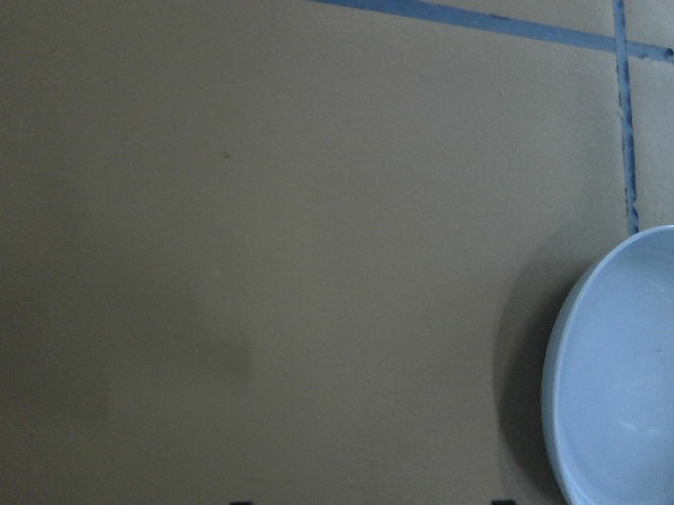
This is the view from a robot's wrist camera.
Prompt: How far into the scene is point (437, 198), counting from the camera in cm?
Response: 26.1 cm

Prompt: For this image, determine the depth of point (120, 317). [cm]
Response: 20.3 cm

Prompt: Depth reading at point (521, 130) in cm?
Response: 28.4 cm

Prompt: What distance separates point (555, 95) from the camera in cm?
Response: 29.4 cm

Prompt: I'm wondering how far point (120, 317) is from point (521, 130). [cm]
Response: 23.4 cm

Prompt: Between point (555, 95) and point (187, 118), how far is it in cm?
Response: 21.5 cm

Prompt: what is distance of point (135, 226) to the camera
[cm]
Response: 20.6 cm

